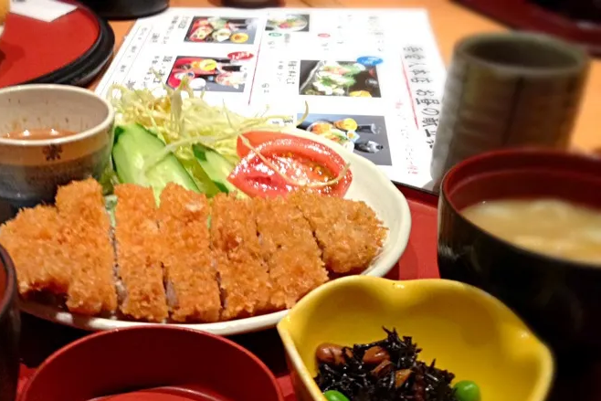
camera depth of the white oval plate at <363, 189> (mm) ... 486
depth to the fried food on plate at <185, 250> (mm) ... 430
depth reading for pixel <441, 347> (mm) ... 381
the yellow flower-shaped bowl at <441, 339> depth (mm) ... 381
pixel <275, 182>/pixel <470, 237> closer to camera ... pixel <470, 237>
pixel <570, 184> observed depth (mm) ... 385
